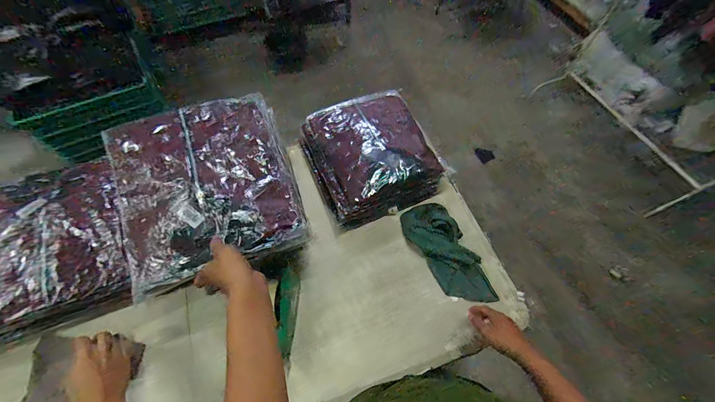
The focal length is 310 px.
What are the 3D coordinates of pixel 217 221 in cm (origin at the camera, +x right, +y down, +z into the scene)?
(-24.1, 3.5, 53.0)

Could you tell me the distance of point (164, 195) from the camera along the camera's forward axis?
54.6cm

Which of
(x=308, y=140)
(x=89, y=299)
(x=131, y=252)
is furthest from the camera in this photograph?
(x=308, y=140)

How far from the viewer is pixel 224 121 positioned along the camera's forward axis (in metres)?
0.62

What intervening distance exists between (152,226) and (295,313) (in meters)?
0.34

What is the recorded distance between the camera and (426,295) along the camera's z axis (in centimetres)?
74.2

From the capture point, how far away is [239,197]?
55.9 centimetres

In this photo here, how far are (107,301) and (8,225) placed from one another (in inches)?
10.78

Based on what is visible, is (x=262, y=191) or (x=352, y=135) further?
(x=352, y=135)

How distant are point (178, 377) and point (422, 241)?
2.044 ft

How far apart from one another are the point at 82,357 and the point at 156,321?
136 mm

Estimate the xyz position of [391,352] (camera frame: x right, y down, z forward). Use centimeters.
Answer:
(7.5, 34.1, 69.1)

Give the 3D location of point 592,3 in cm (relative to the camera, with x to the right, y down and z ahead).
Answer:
(161.0, -135.7, 211.1)

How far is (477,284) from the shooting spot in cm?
72.6

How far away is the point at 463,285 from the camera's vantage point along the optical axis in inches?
28.75

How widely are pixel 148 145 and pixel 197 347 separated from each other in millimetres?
449

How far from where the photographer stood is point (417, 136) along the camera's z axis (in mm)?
808

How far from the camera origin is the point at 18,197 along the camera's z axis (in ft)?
2.28

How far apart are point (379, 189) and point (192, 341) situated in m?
0.55

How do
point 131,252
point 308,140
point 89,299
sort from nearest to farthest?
point 131,252 → point 89,299 → point 308,140

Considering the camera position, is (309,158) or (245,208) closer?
(245,208)

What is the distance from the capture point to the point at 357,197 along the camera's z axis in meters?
0.74

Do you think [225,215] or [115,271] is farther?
[115,271]
